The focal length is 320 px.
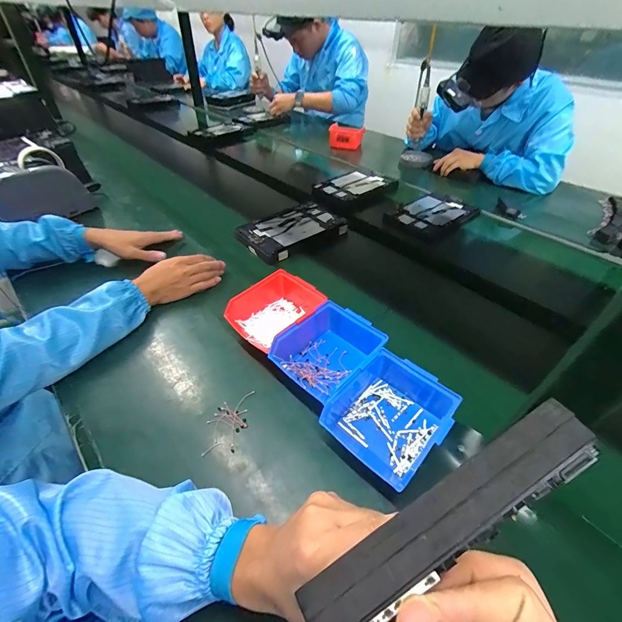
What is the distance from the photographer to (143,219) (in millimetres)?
921

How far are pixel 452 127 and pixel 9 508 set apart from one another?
1446 millimetres

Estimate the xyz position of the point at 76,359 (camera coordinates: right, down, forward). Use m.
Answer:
(-0.351, 0.073, 0.483)

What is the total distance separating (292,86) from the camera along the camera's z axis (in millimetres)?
1666

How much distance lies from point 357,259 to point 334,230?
0.166 meters

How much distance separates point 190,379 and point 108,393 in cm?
12.0

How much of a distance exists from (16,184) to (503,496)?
1.064 m

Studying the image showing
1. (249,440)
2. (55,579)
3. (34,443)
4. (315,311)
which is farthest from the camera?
(34,443)

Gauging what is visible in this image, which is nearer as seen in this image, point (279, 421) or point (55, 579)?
point (55, 579)

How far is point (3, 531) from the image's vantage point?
0.258 metres

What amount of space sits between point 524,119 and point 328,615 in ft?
4.215

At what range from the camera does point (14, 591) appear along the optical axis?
0.238m

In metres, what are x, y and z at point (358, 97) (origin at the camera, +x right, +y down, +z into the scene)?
(0.225, -1.009, 1.525)

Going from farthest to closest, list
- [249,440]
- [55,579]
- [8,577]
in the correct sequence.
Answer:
[249,440] > [55,579] > [8,577]

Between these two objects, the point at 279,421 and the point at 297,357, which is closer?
the point at 279,421

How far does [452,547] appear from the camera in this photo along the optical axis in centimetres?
13.8

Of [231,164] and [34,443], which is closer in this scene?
[34,443]

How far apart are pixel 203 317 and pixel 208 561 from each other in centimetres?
39.7

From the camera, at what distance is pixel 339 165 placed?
140.6cm

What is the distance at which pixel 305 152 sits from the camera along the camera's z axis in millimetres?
1545

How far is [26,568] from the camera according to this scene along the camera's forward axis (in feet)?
0.829

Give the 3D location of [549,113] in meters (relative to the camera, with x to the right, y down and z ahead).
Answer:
(0.689, -0.570, 0.933)

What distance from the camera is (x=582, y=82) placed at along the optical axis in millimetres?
1639
